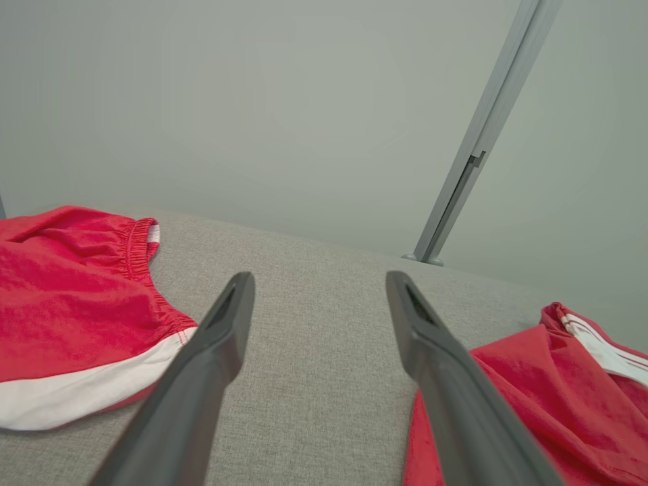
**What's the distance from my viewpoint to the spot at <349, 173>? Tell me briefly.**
68.6 cm.

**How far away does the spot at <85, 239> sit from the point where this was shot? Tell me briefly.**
Around 30.4 cm.

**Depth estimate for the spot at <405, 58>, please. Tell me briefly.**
It's 58.9 cm away.

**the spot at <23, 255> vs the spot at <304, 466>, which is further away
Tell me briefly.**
Probably the spot at <23, 255>.

